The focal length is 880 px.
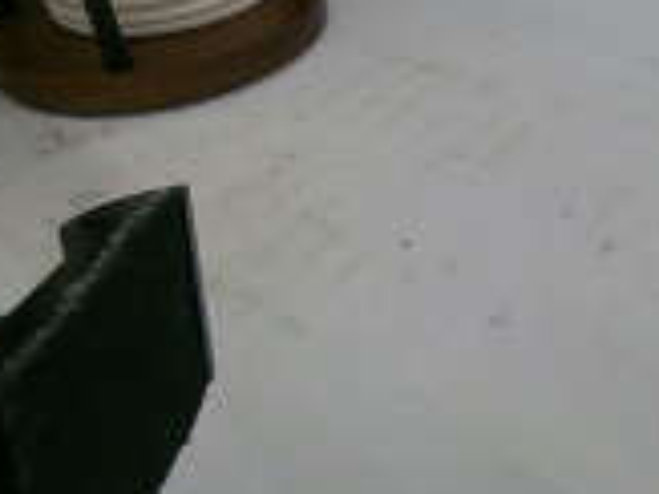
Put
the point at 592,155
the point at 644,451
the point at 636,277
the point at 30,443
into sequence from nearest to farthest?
the point at 30,443, the point at 644,451, the point at 636,277, the point at 592,155

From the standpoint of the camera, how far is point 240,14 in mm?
271

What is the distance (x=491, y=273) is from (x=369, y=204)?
3.8 centimetres

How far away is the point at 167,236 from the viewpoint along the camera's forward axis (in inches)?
3.99

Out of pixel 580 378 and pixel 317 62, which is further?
pixel 317 62

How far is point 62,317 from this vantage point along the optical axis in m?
0.080

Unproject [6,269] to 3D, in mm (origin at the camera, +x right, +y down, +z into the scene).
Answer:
(-71, 5, 210)

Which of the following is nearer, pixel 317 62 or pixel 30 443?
pixel 30 443

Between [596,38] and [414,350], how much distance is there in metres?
0.137

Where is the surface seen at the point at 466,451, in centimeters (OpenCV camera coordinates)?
(2.4, 3.6, 15.1)

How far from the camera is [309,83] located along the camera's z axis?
258 mm

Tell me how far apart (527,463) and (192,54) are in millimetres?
157

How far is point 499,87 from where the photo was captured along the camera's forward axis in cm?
24.4

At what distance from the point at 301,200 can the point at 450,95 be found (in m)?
0.058

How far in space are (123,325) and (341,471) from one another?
7.3cm

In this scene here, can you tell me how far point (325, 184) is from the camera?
0.218 metres

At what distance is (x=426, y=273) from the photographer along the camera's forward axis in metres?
0.187

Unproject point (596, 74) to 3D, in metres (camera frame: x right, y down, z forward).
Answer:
(0.076, -0.049, 0.243)

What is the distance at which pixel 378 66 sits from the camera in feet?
0.855

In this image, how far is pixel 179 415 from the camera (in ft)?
0.328

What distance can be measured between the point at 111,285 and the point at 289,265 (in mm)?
109

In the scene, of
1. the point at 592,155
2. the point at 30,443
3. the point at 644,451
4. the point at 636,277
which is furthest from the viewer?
the point at 592,155
